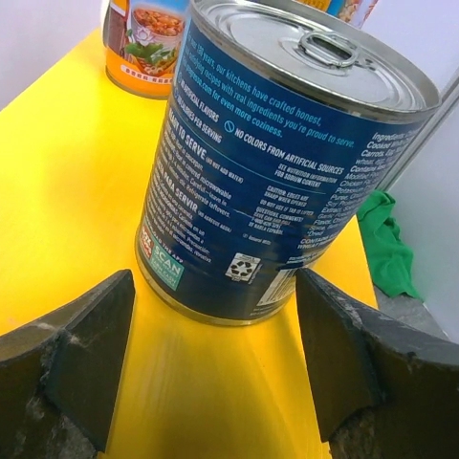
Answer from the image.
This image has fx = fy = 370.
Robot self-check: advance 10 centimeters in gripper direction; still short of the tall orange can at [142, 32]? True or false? True.
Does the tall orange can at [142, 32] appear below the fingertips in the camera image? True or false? False.
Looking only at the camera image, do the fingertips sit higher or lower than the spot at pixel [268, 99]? Lower.
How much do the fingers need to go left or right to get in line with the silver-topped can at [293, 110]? Right: 2.1 centimeters.
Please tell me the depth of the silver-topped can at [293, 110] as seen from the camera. Approximately 9.3 centimeters.
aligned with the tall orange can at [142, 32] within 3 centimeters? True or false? False.
